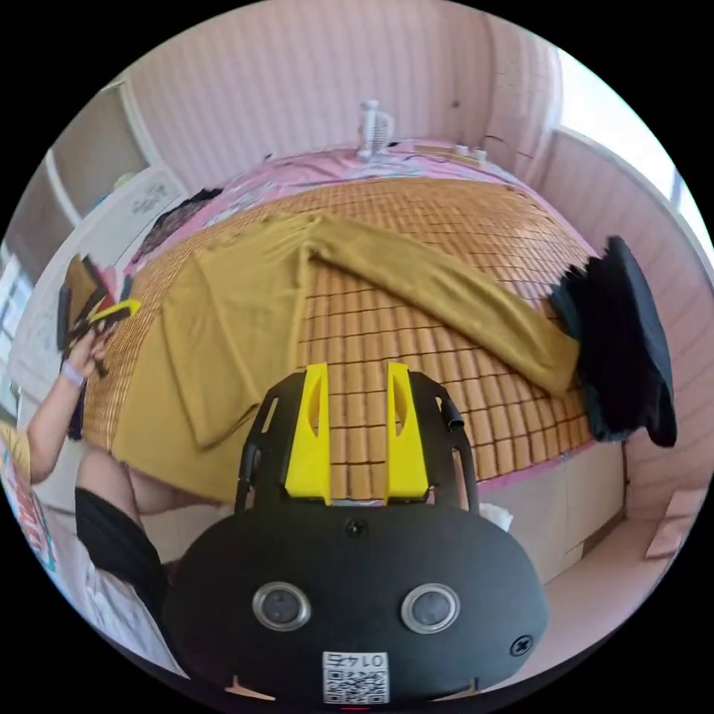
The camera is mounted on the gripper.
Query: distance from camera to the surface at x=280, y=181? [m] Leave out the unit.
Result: 0.739
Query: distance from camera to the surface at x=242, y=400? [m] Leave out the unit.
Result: 0.267
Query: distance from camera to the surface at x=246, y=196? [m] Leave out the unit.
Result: 0.734
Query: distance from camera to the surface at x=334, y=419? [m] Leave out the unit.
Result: 0.245
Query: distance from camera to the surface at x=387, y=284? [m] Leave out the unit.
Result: 0.313
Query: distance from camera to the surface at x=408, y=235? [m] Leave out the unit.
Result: 0.383
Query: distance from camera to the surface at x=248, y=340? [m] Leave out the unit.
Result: 0.311
